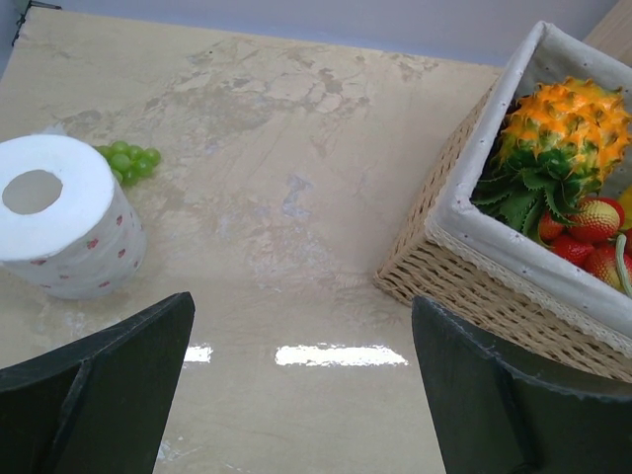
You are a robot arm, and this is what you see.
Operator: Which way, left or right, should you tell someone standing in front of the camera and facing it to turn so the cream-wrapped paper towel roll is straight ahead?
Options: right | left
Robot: right
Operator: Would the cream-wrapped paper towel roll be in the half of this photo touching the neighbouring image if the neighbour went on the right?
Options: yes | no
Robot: no
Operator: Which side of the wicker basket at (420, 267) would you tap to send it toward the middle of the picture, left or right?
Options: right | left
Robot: right
